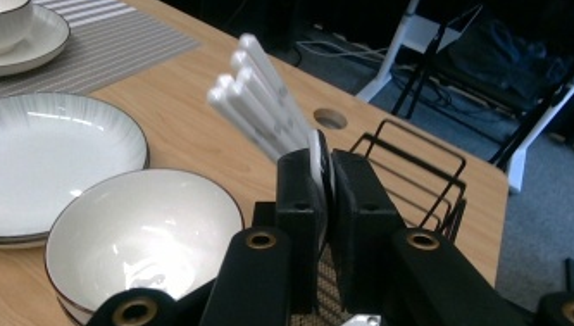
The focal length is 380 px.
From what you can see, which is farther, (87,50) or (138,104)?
(87,50)

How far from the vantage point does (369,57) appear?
2167 millimetres

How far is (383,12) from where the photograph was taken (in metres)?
2.087

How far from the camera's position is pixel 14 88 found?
426 mm

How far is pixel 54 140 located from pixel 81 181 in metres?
0.064

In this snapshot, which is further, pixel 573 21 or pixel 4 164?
pixel 573 21

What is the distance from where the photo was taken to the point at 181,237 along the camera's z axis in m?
0.252

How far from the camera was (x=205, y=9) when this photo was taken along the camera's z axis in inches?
60.89

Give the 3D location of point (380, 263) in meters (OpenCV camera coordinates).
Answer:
(0.020, 0.021, 0.079)

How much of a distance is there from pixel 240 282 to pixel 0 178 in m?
0.356

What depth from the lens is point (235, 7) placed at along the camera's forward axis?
158.9cm

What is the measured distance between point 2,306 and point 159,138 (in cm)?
21.3

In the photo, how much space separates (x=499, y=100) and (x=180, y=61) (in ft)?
3.565

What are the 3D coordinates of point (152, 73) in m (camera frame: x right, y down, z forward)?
(-0.185, -0.124, 0.513)

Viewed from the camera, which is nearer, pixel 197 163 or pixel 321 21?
pixel 197 163

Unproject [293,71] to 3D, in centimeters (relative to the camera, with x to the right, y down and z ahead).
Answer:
(1.1, -14.7, 60.5)

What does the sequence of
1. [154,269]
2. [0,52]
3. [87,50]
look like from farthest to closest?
[87,50], [0,52], [154,269]

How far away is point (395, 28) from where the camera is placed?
2093 mm

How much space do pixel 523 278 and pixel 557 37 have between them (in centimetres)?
75.4

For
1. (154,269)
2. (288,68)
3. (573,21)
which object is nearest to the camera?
(154,269)

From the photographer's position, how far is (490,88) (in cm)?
122.9

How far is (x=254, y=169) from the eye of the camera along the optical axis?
0.417m

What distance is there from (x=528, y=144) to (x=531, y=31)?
63.8 centimetres
